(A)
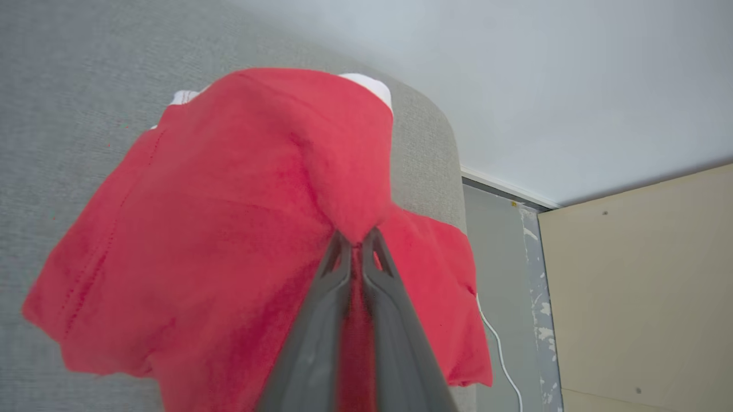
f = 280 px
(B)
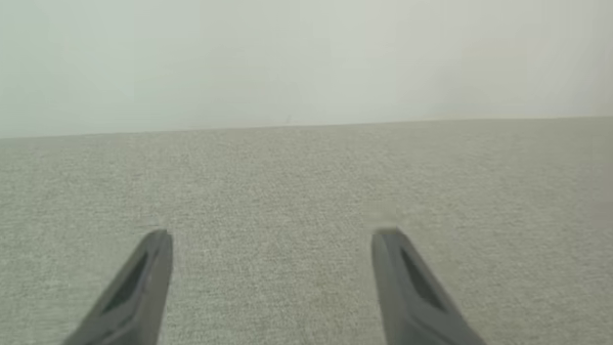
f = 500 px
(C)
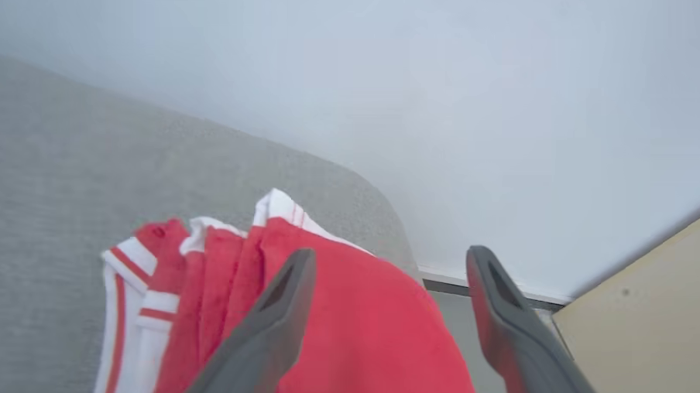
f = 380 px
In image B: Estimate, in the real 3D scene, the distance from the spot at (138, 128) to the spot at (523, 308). 43.9 cm
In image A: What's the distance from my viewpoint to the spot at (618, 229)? 73.8 cm
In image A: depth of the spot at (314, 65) 28.0 cm
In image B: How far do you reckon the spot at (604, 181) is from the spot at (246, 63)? 35.7 cm
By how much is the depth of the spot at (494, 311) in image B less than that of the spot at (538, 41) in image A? 19.3 cm
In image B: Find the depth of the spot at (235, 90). 56.0 cm
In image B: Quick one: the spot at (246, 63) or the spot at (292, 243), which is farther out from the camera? the spot at (246, 63)
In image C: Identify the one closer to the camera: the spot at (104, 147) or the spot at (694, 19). the spot at (104, 147)
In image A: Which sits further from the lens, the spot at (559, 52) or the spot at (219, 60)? the spot at (559, 52)
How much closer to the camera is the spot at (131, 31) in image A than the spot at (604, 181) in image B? 16.2 cm
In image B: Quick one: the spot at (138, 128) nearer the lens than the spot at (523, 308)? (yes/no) no
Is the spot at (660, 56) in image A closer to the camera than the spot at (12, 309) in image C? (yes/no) no
